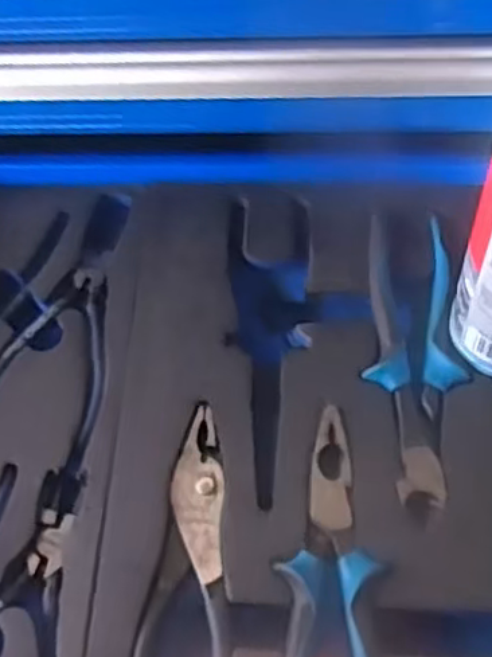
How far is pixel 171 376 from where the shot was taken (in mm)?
488

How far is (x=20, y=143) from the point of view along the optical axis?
24.09 inches

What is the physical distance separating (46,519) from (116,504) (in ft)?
0.14

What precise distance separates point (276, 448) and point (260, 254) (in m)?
0.13

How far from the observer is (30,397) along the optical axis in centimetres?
49.3

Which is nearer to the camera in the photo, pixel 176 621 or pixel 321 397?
pixel 176 621

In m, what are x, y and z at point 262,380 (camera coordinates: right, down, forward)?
(0.010, 0.030, 0.487)

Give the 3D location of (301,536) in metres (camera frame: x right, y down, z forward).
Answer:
(0.029, 0.109, 0.448)

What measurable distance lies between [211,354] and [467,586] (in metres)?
0.18

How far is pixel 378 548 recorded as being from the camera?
442mm

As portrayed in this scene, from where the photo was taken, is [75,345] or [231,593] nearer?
[231,593]

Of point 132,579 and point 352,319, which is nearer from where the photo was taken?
point 132,579

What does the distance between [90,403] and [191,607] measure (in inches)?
5.05

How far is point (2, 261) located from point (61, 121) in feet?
0.43

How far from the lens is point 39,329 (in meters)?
0.52

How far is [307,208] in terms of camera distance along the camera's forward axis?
0.54 m

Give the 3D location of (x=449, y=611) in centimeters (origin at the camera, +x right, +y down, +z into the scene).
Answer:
(10.1, 14.0, 42.5)

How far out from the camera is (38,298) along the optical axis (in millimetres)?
529

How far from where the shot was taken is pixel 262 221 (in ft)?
1.77

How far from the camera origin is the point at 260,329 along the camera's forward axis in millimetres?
503

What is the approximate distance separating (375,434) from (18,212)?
0.887ft
